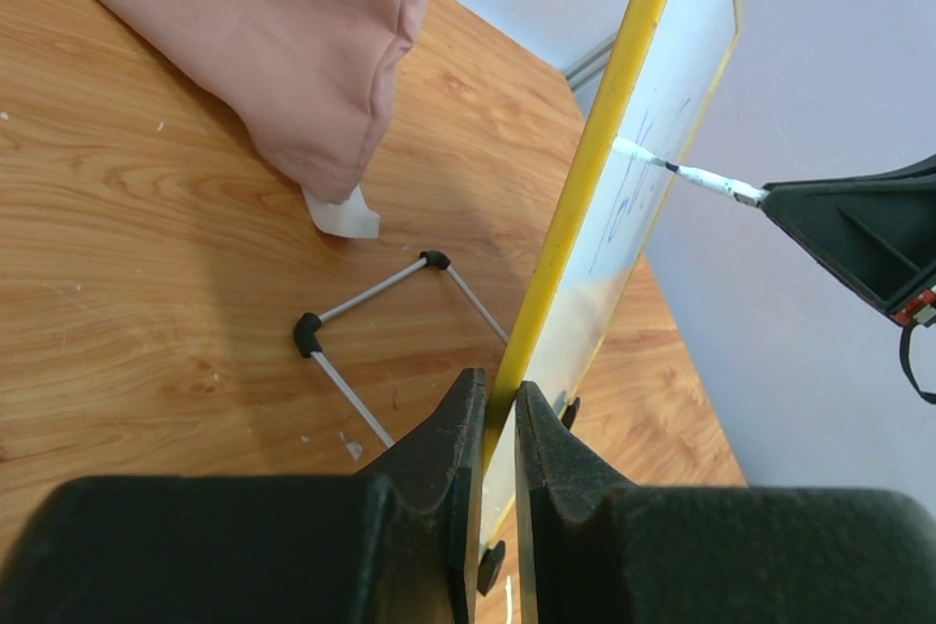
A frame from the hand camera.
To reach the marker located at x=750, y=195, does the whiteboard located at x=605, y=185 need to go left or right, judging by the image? right
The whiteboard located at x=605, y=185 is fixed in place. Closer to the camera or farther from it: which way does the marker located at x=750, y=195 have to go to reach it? closer
